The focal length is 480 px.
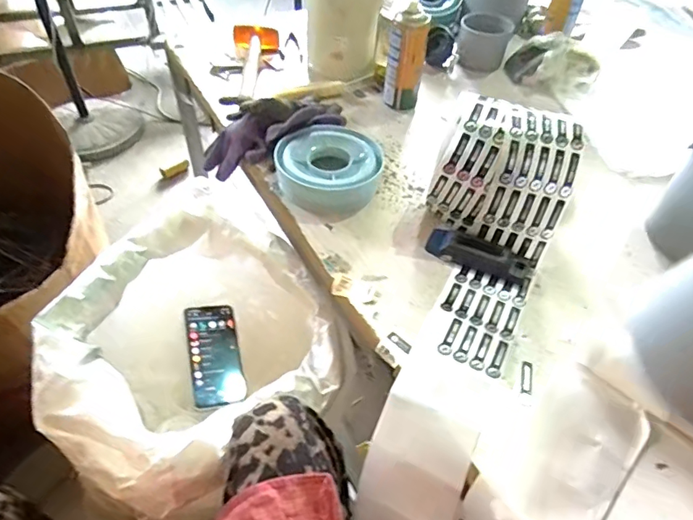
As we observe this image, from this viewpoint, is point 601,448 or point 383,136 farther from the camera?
point 383,136

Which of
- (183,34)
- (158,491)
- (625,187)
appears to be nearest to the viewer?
(158,491)

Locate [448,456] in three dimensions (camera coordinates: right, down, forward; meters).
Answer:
(0.100, 0.193, 0.471)

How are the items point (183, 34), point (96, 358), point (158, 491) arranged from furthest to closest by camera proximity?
point (183, 34)
point (96, 358)
point (158, 491)

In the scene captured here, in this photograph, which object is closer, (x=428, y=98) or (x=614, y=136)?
(x=614, y=136)

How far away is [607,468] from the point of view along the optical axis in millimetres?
452

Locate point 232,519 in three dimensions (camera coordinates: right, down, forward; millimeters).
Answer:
(-110, 251, 465)

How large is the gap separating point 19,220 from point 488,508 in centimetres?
119.4

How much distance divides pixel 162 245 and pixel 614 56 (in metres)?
0.92

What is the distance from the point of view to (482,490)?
449 millimetres

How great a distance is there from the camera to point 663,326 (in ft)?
1.32

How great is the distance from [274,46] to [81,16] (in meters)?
1.32

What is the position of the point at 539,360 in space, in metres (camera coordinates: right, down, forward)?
(0.216, 0.113, 0.536)

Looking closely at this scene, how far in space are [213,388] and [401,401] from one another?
286mm

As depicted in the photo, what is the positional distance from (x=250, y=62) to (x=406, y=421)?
72.7 cm

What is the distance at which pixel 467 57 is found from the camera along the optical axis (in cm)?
100.8

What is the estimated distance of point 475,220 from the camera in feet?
2.07

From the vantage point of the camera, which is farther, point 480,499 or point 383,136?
point 383,136

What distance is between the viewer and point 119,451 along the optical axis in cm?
52.6

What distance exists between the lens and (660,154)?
2.586ft

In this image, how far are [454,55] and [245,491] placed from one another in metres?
0.88

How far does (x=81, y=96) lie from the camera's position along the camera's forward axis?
5.735 feet

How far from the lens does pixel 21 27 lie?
1966 mm
